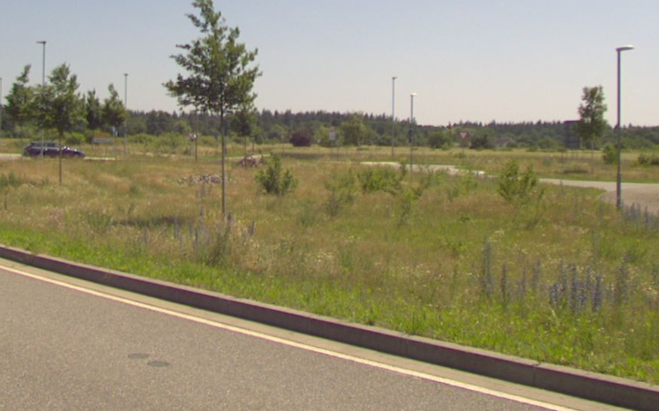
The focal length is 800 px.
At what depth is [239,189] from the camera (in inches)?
1199

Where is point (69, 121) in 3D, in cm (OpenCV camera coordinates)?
(-949, -295, 2828)

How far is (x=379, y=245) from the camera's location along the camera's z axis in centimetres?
1567

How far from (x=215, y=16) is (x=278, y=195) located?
9.20 m

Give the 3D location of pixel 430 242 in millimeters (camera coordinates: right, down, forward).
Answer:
(1990, 707, 17234)

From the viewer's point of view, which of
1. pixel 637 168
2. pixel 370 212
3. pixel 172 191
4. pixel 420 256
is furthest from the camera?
pixel 637 168

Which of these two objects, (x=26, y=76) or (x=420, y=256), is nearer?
(x=420, y=256)

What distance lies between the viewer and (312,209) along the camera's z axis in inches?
903

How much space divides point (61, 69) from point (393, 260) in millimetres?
18429

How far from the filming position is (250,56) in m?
19.3

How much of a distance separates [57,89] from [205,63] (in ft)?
40.6

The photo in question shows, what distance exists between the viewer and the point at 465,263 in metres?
13.3

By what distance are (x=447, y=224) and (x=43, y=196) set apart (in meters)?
13.6

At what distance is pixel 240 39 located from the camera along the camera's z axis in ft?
63.3

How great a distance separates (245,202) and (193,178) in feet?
38.8

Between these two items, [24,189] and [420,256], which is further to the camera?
[24,189]

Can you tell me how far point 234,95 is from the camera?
61.4 feet

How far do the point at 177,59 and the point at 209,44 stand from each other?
1.00m

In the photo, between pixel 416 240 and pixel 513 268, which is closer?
pixel 513 268

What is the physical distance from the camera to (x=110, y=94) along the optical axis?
170 feet

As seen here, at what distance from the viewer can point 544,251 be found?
15450 millimetres

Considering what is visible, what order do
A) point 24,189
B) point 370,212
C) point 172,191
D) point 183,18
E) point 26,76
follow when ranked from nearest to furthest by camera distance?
point 183,18 → point 370,212 → point 24,189 → point 172,191 → point 26,76

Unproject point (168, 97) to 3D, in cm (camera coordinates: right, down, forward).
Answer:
(-388, -251, 1899)
